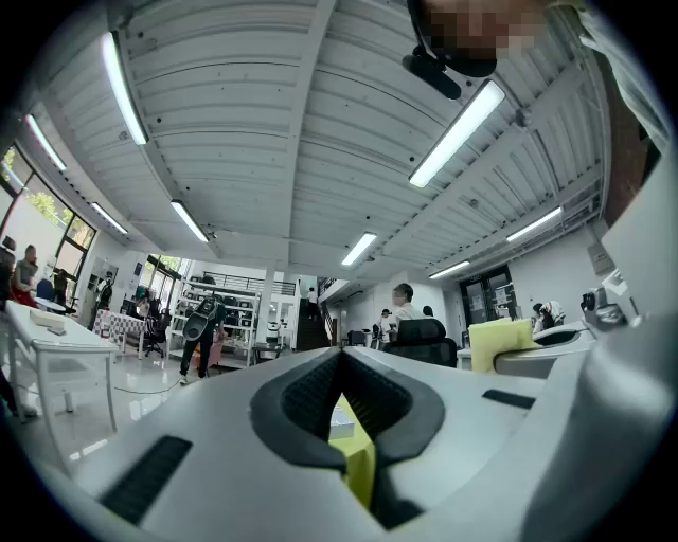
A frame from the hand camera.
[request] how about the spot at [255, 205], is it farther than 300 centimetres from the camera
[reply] No
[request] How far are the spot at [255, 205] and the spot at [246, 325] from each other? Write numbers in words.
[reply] Two hundred fifty-four centimetres
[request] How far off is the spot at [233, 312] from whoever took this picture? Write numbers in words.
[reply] Three hundred twenty-six centimetres
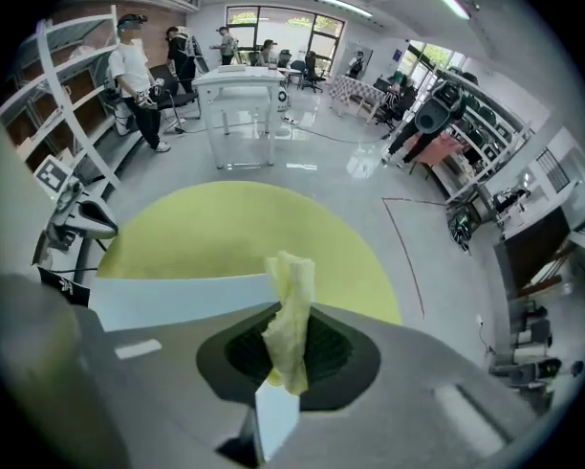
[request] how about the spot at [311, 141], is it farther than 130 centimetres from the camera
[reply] Yes
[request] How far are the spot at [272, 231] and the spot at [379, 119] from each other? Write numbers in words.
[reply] Four hundred nineteen centimetres
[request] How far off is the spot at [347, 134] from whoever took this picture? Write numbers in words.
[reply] One hundred ninety-six centimetres
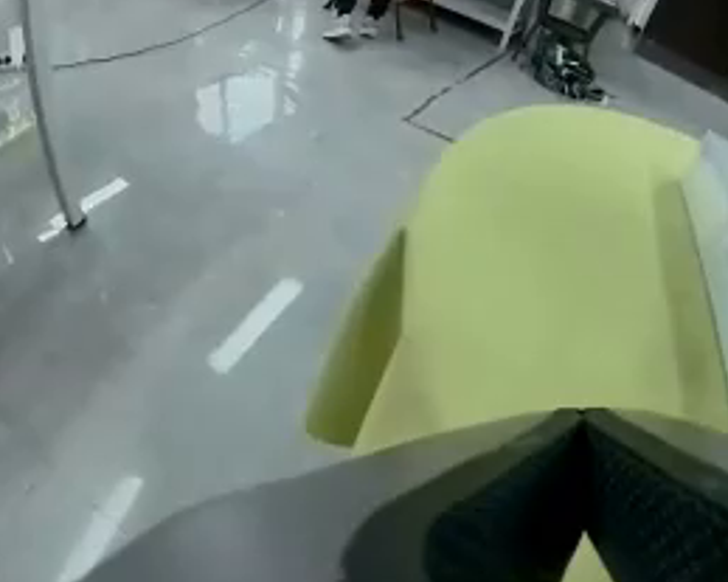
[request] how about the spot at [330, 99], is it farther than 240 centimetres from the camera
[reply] No
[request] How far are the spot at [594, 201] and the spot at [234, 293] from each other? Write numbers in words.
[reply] Ninety-eight centimetres
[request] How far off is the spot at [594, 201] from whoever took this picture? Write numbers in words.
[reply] Twenty-six centimetres
